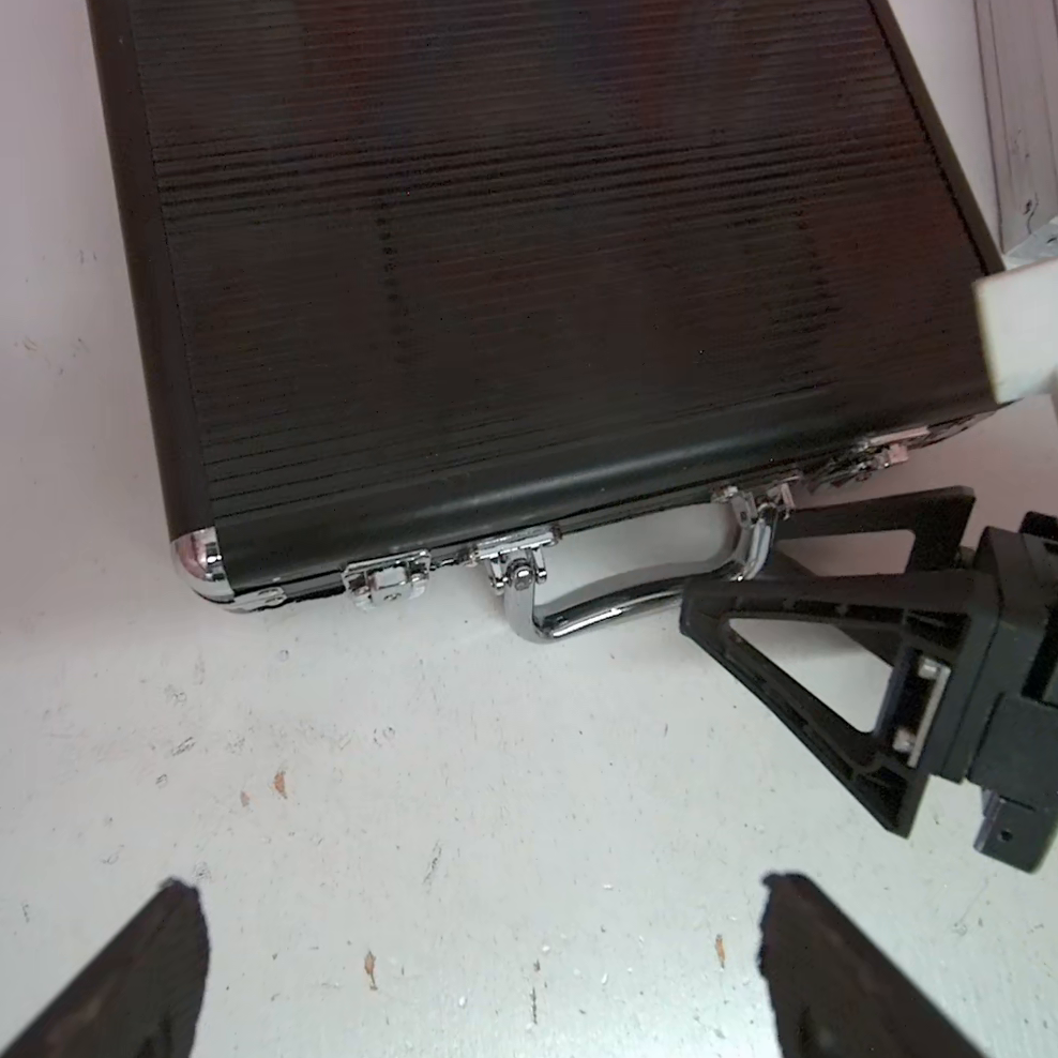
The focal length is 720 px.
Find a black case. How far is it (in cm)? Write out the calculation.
Position in the image: (559, 246)
Edge pixels: (133, 293), (956, 165)
Size in pixels = √((956 − 133)² + (293 − 165)²) = 833 px
Actual size ≈ 28.8 cm
Depth = focal length × actual size / size in pixels = 720 × 28.8 / 833 = 24.9 cm
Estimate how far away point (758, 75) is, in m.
0.26
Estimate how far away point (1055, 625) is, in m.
0.18
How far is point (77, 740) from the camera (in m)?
0.24
